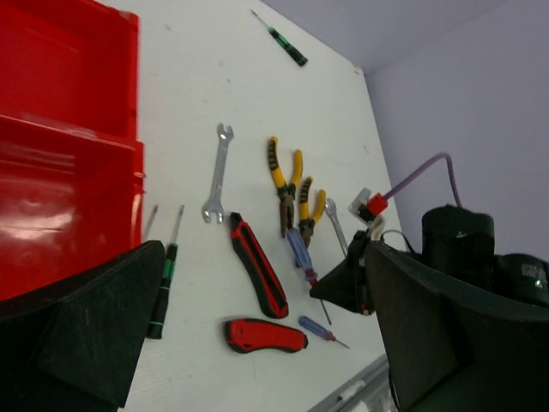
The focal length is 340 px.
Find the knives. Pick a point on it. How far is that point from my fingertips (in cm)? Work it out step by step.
Where the fingertips would meet: pixel (263, 247), depth ≈ 14.9 cm
Knives: pixel (263, 335), depth ≈ 40.7 cm
Forward = object depth - fingertip depth = 40.7 - 14.9 = 25.8 cm
Right of the fingertips ≈ -1.0 cm
Down from the fingertips ≈ 13.5 cm
Distance = sqrt(forward^2 + right^2 + down^2) = sqrt(25.8^2 + (-1.0)^2 + 13.5^2) = 29.1 cm
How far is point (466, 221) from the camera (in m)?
0.35
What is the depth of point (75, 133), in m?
0.24
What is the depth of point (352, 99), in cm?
83.1
